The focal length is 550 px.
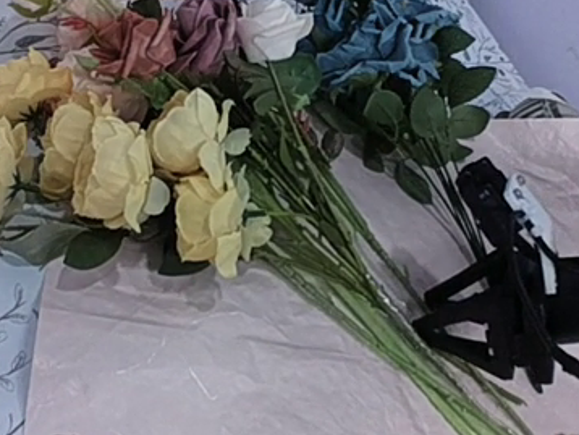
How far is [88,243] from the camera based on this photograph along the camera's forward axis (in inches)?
10.73

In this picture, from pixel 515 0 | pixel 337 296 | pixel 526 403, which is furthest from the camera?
pixel 515 0

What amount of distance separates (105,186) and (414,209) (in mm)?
288

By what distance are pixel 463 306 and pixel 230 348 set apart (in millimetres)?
157

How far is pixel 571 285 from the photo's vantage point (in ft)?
1.05

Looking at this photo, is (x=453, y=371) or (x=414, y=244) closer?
(x=453, y=371)

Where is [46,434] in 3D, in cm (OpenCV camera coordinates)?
(-11.9, 10.6, 23.9)

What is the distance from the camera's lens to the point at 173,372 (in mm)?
287

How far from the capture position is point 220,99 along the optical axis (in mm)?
302

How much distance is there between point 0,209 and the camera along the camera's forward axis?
25.7 cm

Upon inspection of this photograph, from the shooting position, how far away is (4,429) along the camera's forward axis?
23.0cm

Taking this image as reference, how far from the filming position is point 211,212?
0.27 metres

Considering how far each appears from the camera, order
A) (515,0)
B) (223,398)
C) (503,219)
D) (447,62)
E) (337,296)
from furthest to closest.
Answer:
(515,0)
(447,62)
(337,296)
(503,219)
(223,398)

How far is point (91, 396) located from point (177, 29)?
19.9 cm

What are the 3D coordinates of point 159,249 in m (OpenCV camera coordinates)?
(-0.077, 0.019, 0.320)

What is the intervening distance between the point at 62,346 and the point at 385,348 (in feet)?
0.69

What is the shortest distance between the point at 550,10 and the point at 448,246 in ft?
1.77

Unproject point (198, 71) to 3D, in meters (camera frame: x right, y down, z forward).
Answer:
(-0.050, -0.079, 0.291)

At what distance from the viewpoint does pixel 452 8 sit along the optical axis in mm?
744

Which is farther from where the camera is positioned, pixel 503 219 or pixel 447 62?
pixel 447 62

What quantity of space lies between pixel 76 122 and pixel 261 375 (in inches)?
6.87

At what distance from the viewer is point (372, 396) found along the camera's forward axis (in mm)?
343
